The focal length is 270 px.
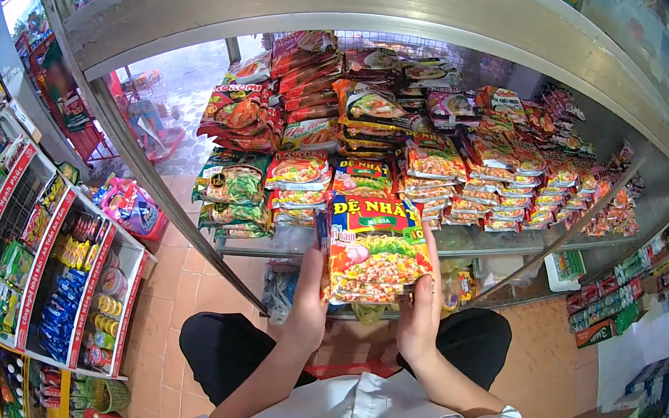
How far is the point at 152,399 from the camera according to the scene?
81.0cm

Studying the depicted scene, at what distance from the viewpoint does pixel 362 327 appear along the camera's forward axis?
101.1 centimetres

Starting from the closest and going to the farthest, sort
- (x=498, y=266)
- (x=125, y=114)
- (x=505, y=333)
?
(x=505, y=333) < (x=498, y=266) < (x=125, y=114)

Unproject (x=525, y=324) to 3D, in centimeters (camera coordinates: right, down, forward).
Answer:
(105.9, 61.6, 106.3)

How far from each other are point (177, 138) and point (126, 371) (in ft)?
5.773

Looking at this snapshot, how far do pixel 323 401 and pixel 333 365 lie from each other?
0.814 metres

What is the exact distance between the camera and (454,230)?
1.021m

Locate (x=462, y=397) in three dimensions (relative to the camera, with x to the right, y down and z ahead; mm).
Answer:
(184, 261, 268)

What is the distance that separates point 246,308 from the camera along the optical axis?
1108mm

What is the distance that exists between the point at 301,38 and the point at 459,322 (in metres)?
0.829

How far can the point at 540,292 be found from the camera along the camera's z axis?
111.7 centimetres

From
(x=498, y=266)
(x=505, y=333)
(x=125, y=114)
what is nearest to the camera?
(x=505, y=333)

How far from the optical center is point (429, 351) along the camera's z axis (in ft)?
0.909

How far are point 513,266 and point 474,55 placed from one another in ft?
3.451

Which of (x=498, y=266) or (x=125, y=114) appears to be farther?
(x=125, y=114)

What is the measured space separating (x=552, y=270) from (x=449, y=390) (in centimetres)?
145.9

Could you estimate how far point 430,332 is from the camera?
271 mm

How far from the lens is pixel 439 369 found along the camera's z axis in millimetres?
283

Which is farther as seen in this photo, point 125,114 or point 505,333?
point 125,114

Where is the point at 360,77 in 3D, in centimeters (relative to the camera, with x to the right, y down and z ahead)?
(6.1, -30.0, 54.9)

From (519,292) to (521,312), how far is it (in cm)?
12.6

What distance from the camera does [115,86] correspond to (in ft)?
4.353
